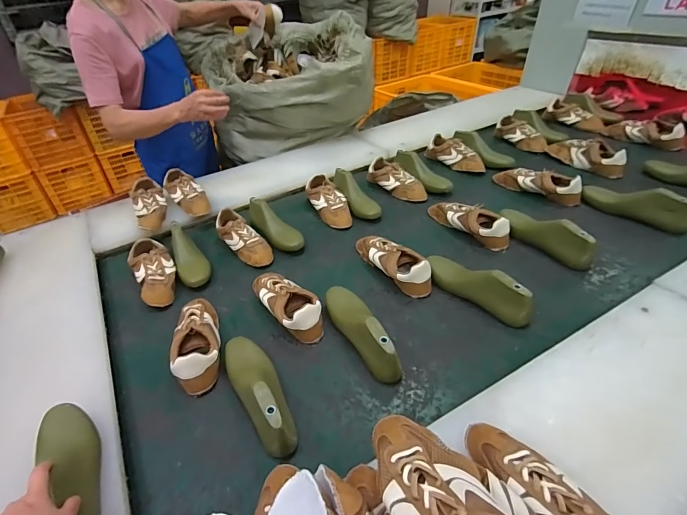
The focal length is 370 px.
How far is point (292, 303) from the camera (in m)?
0.782
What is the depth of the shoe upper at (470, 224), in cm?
99.9
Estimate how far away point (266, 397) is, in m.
0.608
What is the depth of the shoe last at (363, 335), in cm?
72.6
